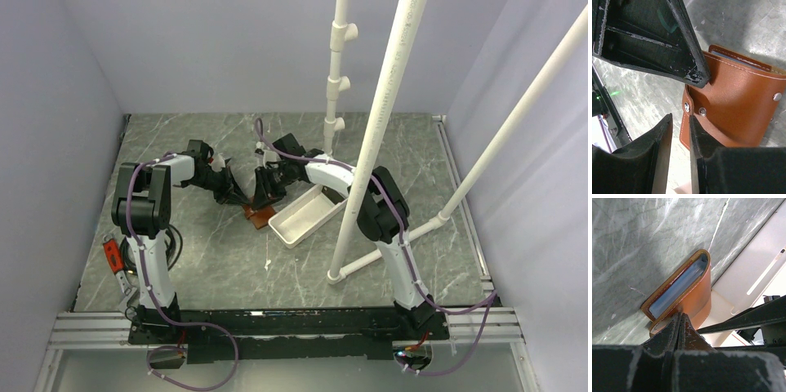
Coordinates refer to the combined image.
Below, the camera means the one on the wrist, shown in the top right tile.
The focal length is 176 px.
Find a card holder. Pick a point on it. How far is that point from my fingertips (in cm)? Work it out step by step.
Where the fingertips would meet: pixel (680, 118), depth ~ 14.9 cm
Card holder: pixel (738, 104), depth ~ 13.0 cm
Ahead = object depth - fingertip depth = 13.0 - 14.9 = -1.9 cm
Right of the fingertips ~ 4.4 cm
Down from the fingertips ~ -1.2 cm
Straight-line distance = sqrt(ahead**2 + right**2 + down**2) = sqrt((-1.9)**2 + 4.4**2 + (-1.2)**2) = 4.9 cm
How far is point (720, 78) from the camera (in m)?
0.136
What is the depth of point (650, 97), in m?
0.273
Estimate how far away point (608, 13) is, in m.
0.101
